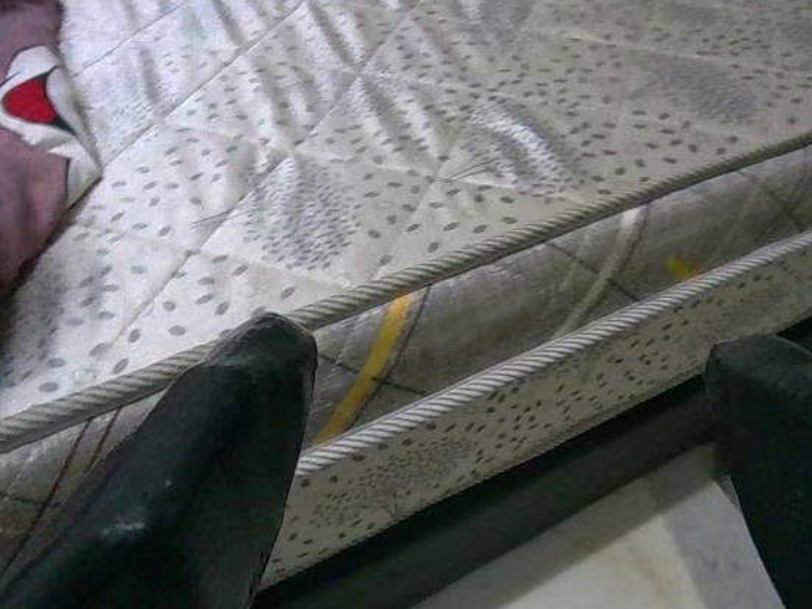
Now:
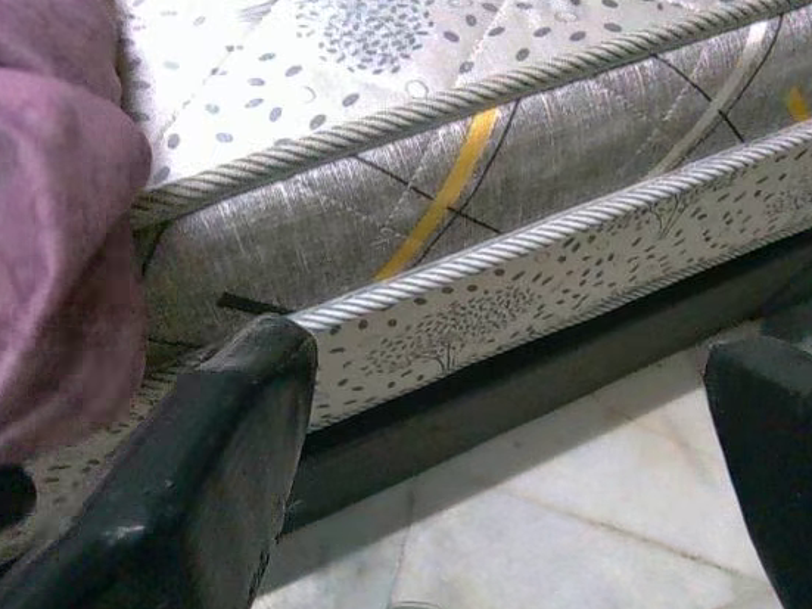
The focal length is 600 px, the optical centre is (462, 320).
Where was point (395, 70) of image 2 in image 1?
[326, 265]
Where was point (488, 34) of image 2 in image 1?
[406, 231]
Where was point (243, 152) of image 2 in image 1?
[192, 344]
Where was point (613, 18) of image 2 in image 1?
[509, 212]
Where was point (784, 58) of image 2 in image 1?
[656, 234]
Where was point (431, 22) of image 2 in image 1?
[358, 223]
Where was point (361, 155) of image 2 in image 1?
hidden
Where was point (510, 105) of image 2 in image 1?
[422, 290]
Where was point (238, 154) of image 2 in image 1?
[187, 345]
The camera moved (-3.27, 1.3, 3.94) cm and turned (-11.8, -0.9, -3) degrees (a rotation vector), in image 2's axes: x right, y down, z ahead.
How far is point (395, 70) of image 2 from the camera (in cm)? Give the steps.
Match in image 1: (326, 265)
Lens distortion: small
Without the rotation = (326, 265) rotated by (11.8, 0.9, 3) degrees = (337, 129)
Disparity in y = 129 - 70 = 59 px
Pixels from centre = 129 - 320 = -191 px
Depth = (focal length * move down - pixels from centre * move ahead) / disparity = (600 * 1.3 - (-191) * 3.94) / 59 = (780 - (-752.54)) / 59 = 1532.54 / 59 = 26.0 cm
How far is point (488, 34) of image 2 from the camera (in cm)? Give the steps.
Match in image 1: (406, 231)
Lens distortion: small
Without the rotation = (406, 231) rotated by (11.8, 0.9, 3) degrees = (421, 96)
Disparity in x = 421 - 488 = -67 px
Pixels from centre = 421 - 462 = -41 px
Depth = (focal length * move right - pixels from centre * move ahead) / disparity = (600 * (-3.27) - (-41) * 3.94) / (-67) = (-1962 - (-161.54)) / (-67) = -1800.46 / (-67) = 26.9 cm
